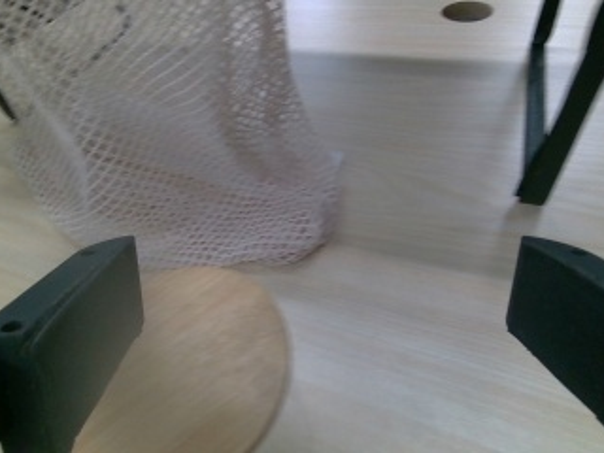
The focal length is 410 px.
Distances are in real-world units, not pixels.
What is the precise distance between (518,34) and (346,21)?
0.561 ft

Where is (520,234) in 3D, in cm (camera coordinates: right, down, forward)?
(12.4, 0.5, 23.7)

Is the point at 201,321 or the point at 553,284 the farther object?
the point at 201,321

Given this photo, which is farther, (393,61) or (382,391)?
(393,61)

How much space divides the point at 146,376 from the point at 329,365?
0.093 metres

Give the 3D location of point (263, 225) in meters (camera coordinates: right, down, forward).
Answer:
(-0.024, -0.001, 0.251)

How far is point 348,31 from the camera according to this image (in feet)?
1.421

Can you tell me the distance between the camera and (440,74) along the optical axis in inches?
14.01

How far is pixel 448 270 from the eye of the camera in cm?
22.8

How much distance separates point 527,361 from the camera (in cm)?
19.2

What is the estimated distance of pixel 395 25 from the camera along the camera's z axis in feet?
1.406

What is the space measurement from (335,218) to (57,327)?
0.676 ft

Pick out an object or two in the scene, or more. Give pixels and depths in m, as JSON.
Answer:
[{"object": "wooden lid", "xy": [201, 359], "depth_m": 0.209}]

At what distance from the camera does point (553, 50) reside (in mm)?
359

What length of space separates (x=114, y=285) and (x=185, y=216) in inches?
7.82

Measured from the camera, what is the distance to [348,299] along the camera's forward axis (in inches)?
8.83

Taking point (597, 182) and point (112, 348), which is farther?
point (597, 182)

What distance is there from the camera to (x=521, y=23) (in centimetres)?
39.9
